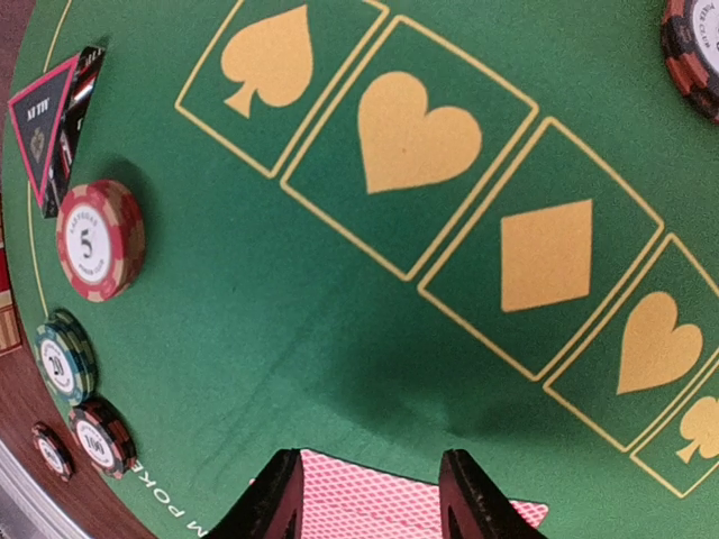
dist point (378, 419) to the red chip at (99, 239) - 0.104 m
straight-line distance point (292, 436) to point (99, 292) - 0.081 m
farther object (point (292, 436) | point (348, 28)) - point (292, 436)
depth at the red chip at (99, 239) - 0.101 m
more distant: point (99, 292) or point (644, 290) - point (99, 292)
